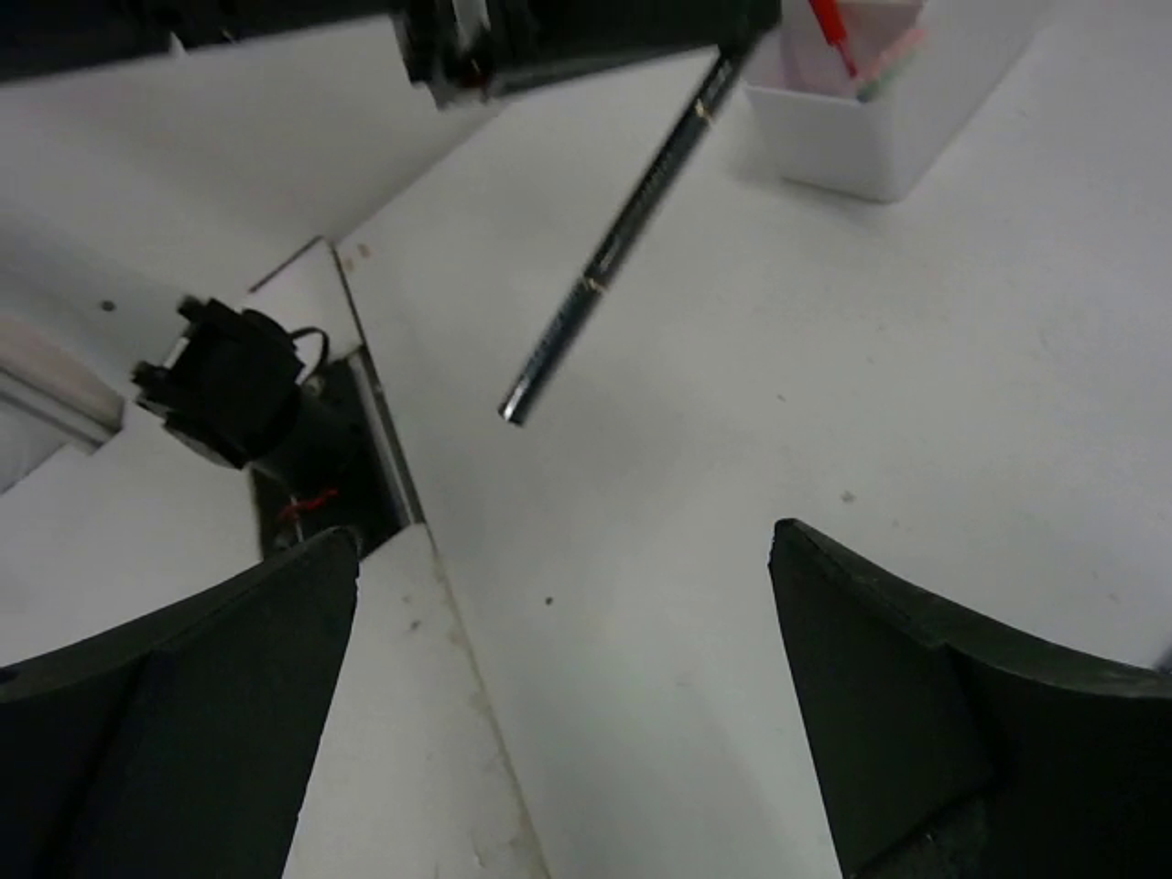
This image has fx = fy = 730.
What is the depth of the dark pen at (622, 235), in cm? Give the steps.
Actual size ≈ 12.9 cm
Endpoints: (507, 420), (748, 35)
Size in pixels = √((748 − 507)² + (420 − 35)²) = 454 px
Depth = focal length × actual size / size in pixels = 730 × 12.9 / 454 = 20.7 cm
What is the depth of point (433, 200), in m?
0.66
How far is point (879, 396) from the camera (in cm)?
35.7
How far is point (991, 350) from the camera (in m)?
0.34
